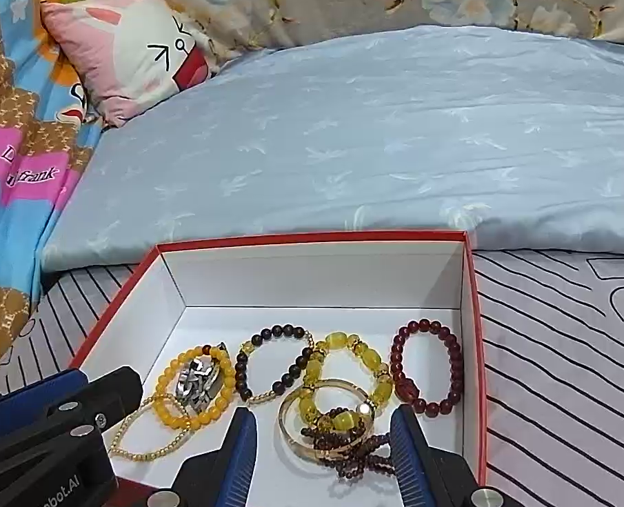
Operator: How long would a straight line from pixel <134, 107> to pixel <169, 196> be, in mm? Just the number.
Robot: 507
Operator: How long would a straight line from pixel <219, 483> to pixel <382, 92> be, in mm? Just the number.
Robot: 638
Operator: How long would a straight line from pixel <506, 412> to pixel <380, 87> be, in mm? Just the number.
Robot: 572
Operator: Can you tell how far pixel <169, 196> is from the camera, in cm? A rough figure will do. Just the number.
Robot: 45
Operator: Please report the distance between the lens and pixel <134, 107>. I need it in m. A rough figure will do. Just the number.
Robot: 0.82
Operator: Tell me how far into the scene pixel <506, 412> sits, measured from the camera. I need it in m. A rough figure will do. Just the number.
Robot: 0.21
